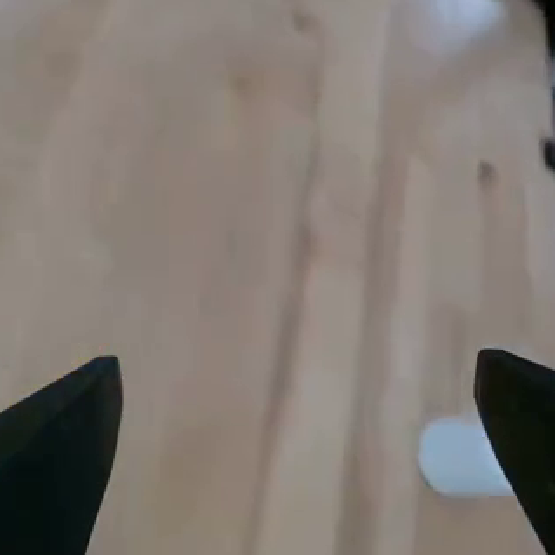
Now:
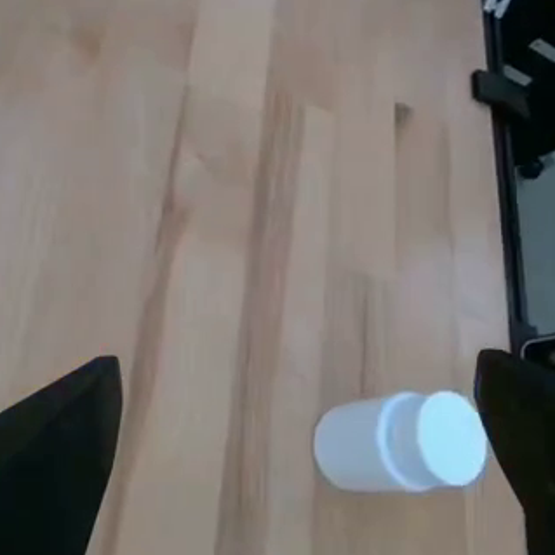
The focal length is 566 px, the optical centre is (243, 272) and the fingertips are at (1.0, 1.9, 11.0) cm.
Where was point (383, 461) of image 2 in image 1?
[480, 469]
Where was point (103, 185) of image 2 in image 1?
[252, 213]
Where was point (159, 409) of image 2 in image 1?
[293, 415]
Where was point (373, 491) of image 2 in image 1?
[470, 496]
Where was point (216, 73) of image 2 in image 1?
[339, 126]
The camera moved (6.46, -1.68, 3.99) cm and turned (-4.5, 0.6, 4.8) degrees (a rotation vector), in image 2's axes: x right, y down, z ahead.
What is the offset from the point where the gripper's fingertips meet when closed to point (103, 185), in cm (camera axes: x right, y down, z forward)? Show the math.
Match in image 1: (252, 213)
Lens distortion: small
With the camera's turn undone = (252, 213) rotated by (4.5, -0.6, -4.8) degrees = (239, 167)
Shift in x = 239 − 103 = 136 px
Pixels from centre = 239 − 243 = -4 px
Depth = (focal length × move right − pixels from centre × move ahead) ÷ shift = (566 × 6.46 − (-4) × 3.99) ÷ 136 = (3656.36 − (-15.96)) ÷ 136 = 3672.32 ÷ 136 = 27.0 cm
Right of the camera = (x − centre x) × depth ÷ focal length = (103 − 243) × 27.0 ÷ 566 = -6.7 cm
Down from the camera = (y − centre y) × depth ÷ focal length = (185 − 272) × 27.0 ÷ 566 = -4.2 cm
From the fingertips = (right, down, depth) − fingertips = (-6.7, -4.2, 27.0) − (1.0, 1.9, 11.0) = (-7.7, -6.1, 16.0) cm
If I closed now, would that point be between the fingertips? no
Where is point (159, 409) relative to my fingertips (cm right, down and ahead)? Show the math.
Match in image 1: (293, 415)
Lens distortion: small
With the camera's turn undone = (293, 415) rotated by (4.5, -0.6, -4.8) degrees = (296, 364)
Shift in x = 296 − 159 = 137 px
Pixels from centre = 296 − 243 = 53 px
Depth = (focal length × move right − pixels from centre × move ahead) ÷ shift = (566 × 6.46 − 53 × 3.99) ÷ 137 = (3656.36 − 211.47) ÷ 137 = 3444.89 ÷ 137 = 25.1 cm
Right of the camera = (x − centre x) × depth ÷ focal length = (159 − 243) × 25.1 ÷ 566 = -3.7 cm
Down from the camera = (y − centre y) × depth ÷ focal length = (409 − 272) × 25.1 ÷ 566 = 6.1 cm
From the fingertips = (right, down, depth) − fingertips = (-3.7, 6.1, 25.1) − (1.0, 1.9, 11.0) = (-4.7, 4.2, 14.1) cm
If I closed now, would that point be between the fingertips? no
